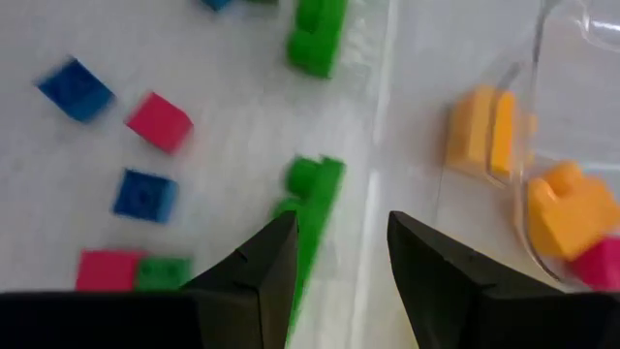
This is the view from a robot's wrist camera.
**If a cursor that belongs on the red chunky block at (595, 267) sat on the green block at (165, 271) instead, which way would it be off, left or right?**
left

**If I drag the red chunky block at (595, 267) straight toward the green block at (165, 271), which way does it move in the image, left or right?**
left

